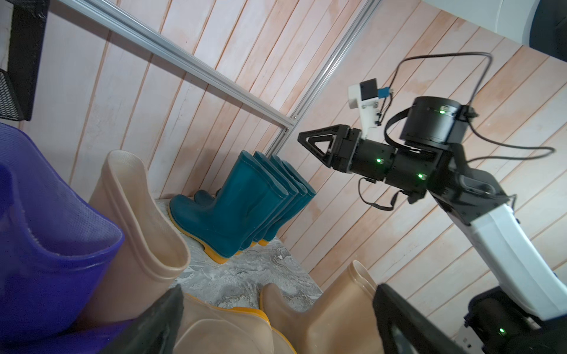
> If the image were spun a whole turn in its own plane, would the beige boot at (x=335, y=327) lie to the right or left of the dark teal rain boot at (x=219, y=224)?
Right
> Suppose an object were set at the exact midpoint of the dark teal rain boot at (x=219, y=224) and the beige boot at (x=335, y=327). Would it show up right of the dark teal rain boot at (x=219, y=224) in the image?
Yes
